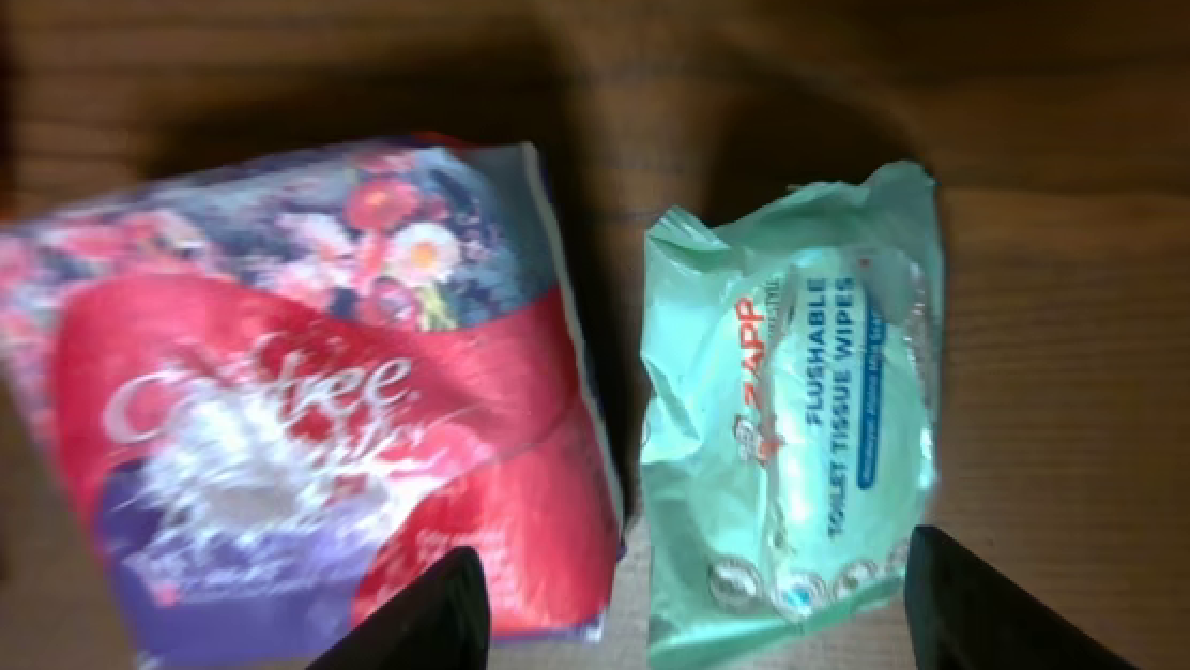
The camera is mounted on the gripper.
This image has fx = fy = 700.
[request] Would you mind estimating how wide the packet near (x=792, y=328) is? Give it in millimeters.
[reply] 69 mm
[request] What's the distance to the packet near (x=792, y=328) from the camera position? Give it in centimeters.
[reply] 14.5 cm
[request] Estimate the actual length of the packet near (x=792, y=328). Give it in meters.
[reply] 0.107 m
